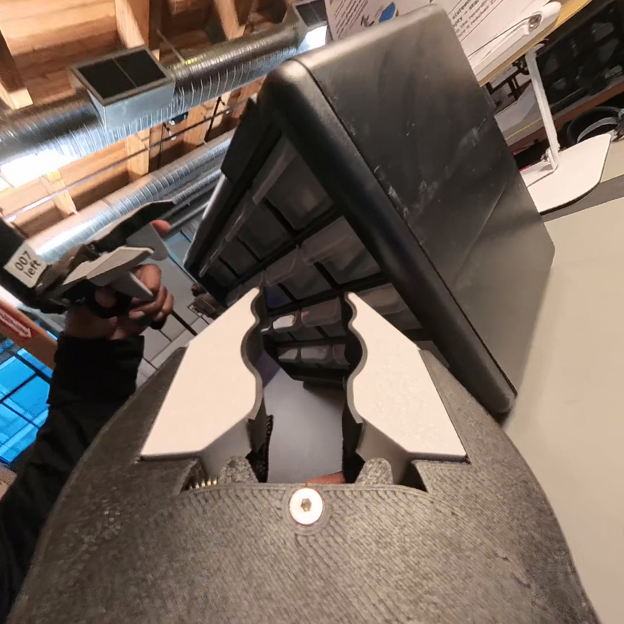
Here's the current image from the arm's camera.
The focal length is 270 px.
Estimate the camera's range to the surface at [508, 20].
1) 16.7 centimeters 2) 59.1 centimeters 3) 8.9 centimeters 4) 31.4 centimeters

4

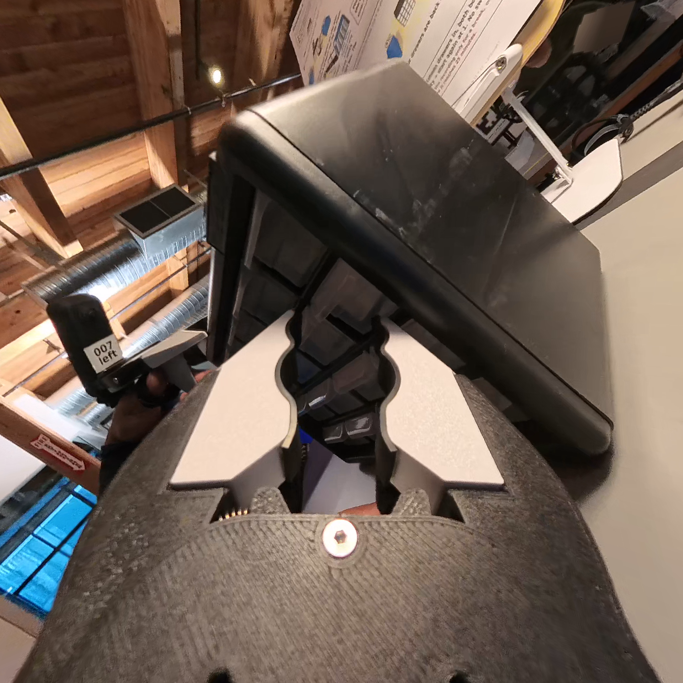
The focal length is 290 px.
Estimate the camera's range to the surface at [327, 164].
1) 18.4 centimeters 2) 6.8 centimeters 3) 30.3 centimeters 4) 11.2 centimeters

4

